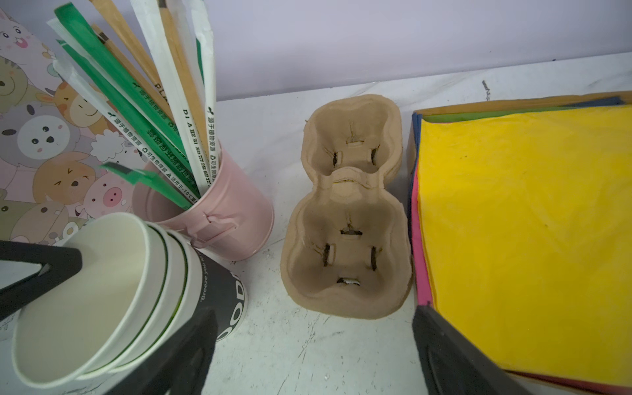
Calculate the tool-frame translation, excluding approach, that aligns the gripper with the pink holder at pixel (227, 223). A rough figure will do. left by 3 inches / down by 1 inch
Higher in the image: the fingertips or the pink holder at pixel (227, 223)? the pink holder at pixel (227, 223)
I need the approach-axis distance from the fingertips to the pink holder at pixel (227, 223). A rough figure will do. about 4 inches
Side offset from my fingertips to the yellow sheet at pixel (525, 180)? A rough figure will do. right by 7 inches
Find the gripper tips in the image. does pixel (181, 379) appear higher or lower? lower
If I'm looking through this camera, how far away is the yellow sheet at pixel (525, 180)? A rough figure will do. about 7 inches
